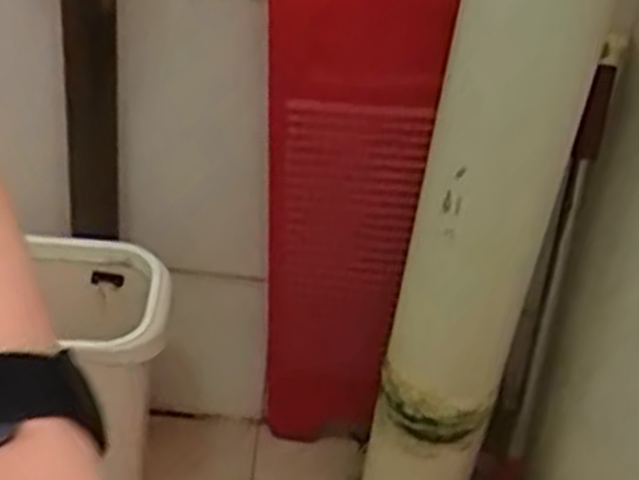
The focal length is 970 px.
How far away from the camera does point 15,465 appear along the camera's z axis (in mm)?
243

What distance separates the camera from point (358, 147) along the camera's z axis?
86.6 centimetres

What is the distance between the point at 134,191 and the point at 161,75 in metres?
0.118

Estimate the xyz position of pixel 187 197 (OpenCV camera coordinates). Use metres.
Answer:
(-0.128, -0.041, 0.940)

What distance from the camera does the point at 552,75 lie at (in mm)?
817

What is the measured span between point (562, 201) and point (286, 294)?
294 mm

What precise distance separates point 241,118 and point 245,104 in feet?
0.044

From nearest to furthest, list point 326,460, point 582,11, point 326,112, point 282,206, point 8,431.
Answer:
point 8,431
point 582,11
point 326,112
point 282,206
point 326,460

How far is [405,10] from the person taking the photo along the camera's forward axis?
2.597 feet

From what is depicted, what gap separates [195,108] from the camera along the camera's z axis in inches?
35.92

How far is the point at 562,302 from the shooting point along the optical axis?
3.228 ft

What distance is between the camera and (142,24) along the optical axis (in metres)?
0.885

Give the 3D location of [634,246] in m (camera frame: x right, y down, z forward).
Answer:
(0.268, 0.006, 0.842)

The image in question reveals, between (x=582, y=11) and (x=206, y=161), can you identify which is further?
(x=206, y=161)

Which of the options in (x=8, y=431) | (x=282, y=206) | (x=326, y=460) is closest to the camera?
(x=8, y=431)

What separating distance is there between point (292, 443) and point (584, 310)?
15.09 inches

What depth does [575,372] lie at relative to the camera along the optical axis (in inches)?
37.43

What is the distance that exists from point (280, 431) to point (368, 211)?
33.8 cm

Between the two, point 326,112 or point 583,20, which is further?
point 326,112

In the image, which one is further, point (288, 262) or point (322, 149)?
point (288, 262)

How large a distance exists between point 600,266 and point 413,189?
0.189 m

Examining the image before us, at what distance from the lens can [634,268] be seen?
0.839 m

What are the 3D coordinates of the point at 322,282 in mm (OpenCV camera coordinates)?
(3, 43, 983)
